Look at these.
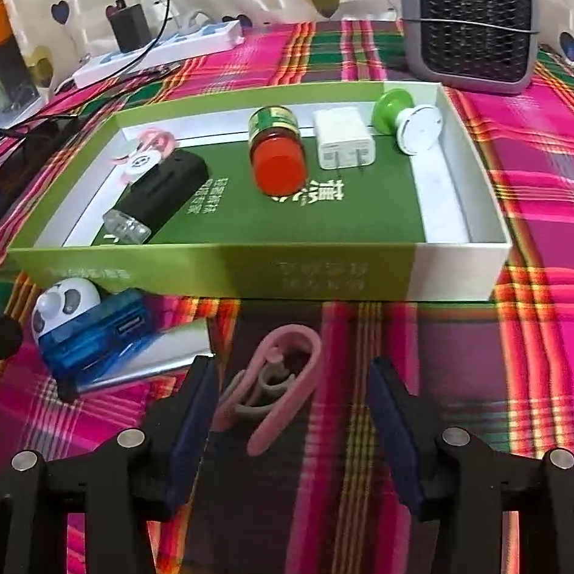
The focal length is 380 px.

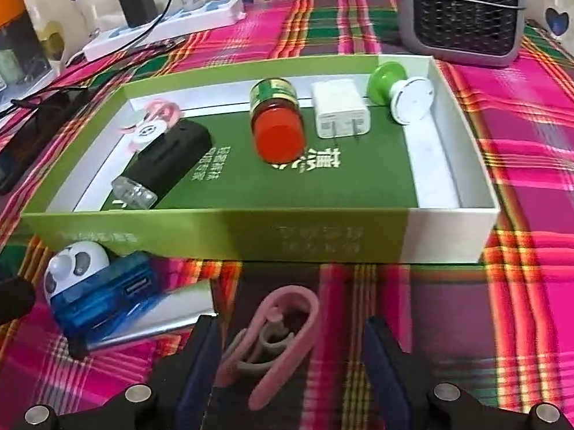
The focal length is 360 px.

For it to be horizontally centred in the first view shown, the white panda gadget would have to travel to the right.
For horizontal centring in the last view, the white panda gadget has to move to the right.
